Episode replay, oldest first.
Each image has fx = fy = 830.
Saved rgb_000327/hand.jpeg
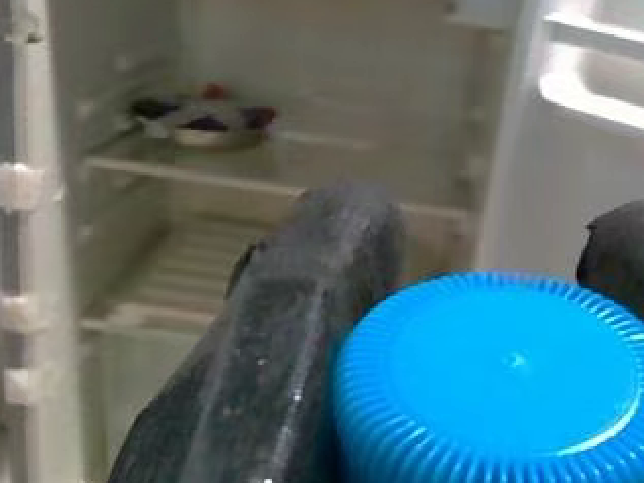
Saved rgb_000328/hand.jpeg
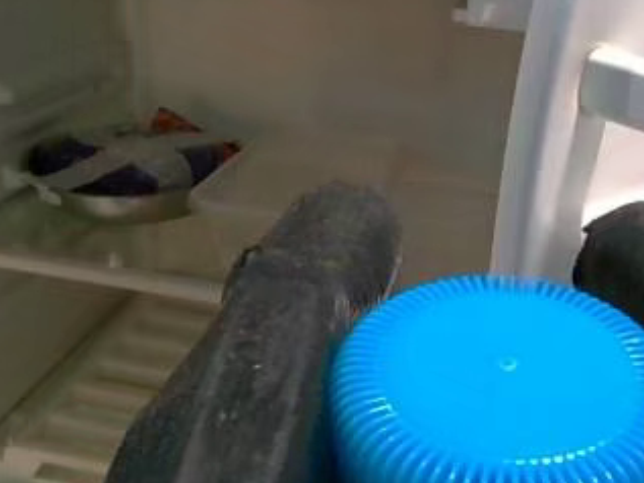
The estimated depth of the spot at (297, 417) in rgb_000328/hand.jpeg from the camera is 2.5 inches.
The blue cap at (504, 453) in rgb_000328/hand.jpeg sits 2.4 inches from the camera.
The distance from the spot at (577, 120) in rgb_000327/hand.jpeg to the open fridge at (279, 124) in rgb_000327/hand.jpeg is 18.3 inches.
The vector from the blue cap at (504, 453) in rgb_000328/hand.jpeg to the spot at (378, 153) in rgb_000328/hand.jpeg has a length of 21.9 inches.
